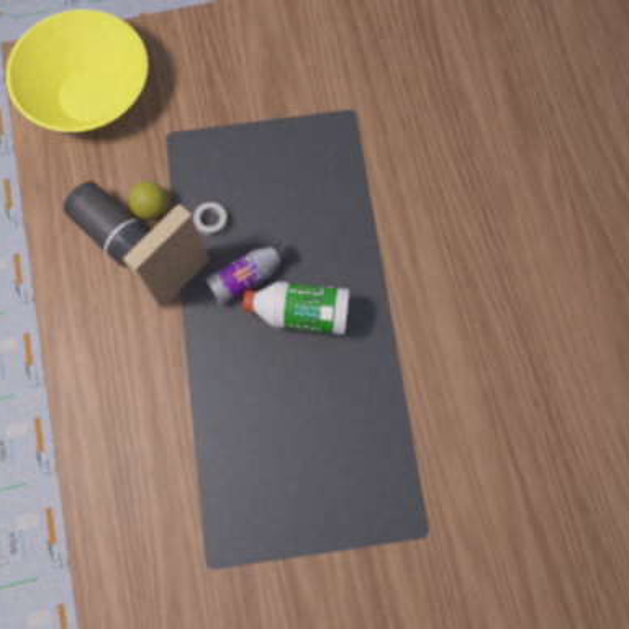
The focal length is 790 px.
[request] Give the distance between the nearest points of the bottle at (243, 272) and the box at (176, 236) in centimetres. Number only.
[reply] 2.5
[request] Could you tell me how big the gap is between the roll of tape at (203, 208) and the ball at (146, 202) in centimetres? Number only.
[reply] 4.2
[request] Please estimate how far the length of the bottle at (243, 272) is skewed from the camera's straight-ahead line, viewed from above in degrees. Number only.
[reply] 60
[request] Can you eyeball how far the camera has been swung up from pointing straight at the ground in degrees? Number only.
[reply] 17
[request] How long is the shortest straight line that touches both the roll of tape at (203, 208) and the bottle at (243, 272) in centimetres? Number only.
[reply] 6.0
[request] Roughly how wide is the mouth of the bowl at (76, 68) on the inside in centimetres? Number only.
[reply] 20.2
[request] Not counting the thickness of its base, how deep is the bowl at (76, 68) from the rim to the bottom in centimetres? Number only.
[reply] 6.8
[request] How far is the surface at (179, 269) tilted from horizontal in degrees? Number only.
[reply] 90
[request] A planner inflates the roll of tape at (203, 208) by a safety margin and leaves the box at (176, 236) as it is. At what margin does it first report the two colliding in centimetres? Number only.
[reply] 2.6
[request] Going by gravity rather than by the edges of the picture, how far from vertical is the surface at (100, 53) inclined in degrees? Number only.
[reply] 41
